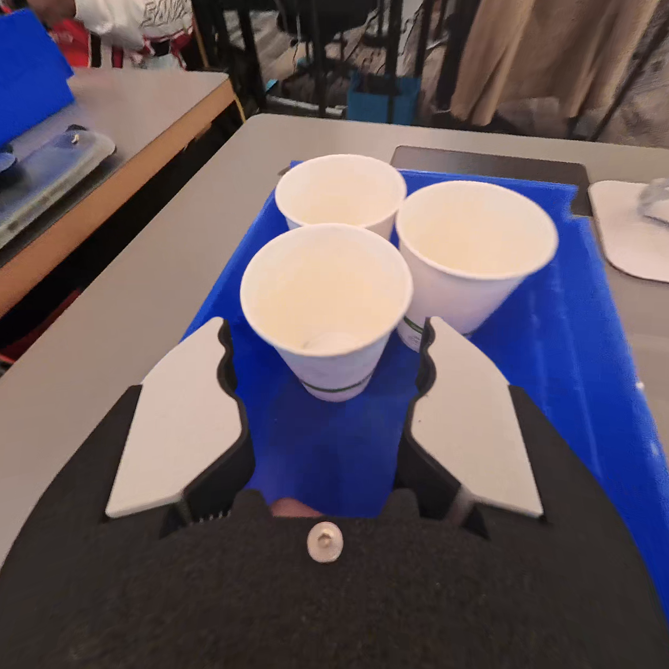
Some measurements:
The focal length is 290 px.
The surface at 650,99 is less than 86 centimeters from camera, true? No
The surface at 144,424 is less than 17 centimeters from camera, true? Yes
The surface at 276,75 is less than 150 centimeters from camera, true? No
